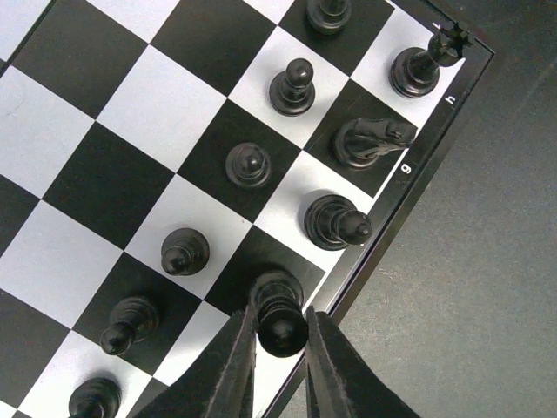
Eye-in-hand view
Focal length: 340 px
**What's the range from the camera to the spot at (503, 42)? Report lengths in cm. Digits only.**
14.6

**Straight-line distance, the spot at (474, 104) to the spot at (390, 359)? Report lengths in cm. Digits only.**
10.7

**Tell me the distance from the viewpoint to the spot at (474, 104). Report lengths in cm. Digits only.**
12.9

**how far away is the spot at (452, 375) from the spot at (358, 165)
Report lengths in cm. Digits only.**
10.3

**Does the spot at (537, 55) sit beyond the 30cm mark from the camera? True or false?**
false

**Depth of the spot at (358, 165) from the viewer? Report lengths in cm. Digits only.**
11.7

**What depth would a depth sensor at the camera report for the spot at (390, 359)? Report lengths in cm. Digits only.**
14.3

